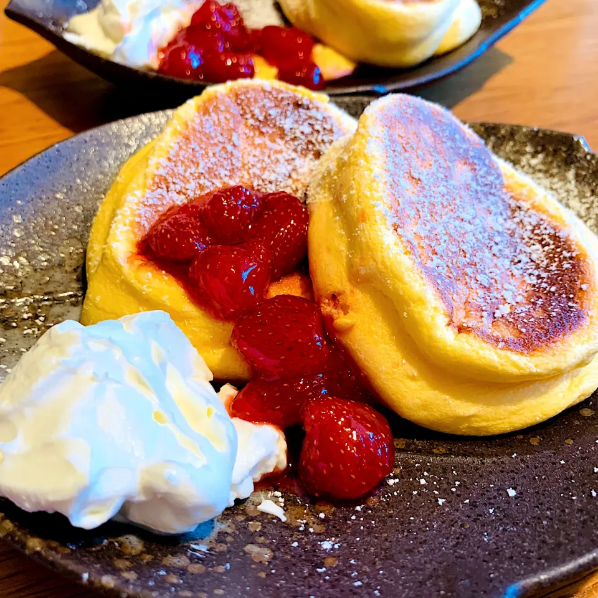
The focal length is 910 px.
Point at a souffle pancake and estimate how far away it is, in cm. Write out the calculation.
Pixel: (190, 172)
Endpoints: (88, 324), (288, 85)
Span in the image = √((288 − 88)² + (324 − 85)²) = 312 px
Real span ≈ 9.6 cm
Depth = focal length × real span / span in the image = 910 × 9.6 / 312 = 28.0 cm
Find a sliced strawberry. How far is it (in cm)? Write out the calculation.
Pixel: (344, 449)
Endpoints: (341, 399), (346, 499)
Span in the image = √((346 − 341)² + (499 − 399)²) = 100 px
Real span ≈ 2.6 cm
Depth = focal length × real span / span in the image = 910 × 2.6 / 100 = 23.7 cm
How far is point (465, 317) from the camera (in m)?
0.24
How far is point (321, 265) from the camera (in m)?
0.26
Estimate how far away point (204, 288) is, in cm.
24.8
